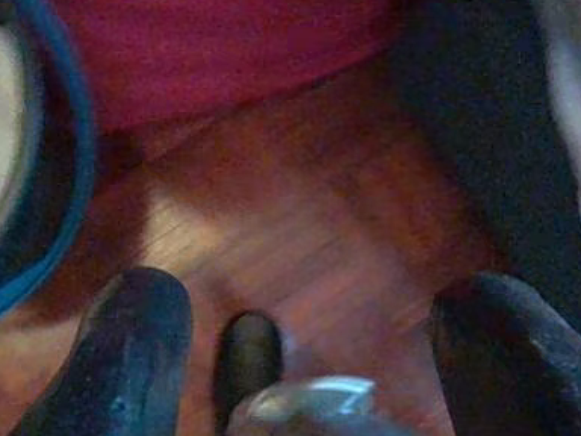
(1) Find the depth of the wooden parquet floor at (279, 226). Roughly is fine.
Solution: 25 inches
(2) Hey, which is nearer the camera, point (91, 433) or point (238, 111)?
Solution: point (91, 433)
(3) How far into the scene is point (129, 250), counting from the camera? Roughly is fine.
Solution: 24 inches
(4) How far into the scene is point (245, 197), counting from the camera? Roughly is fine.
Solution: 25 inches
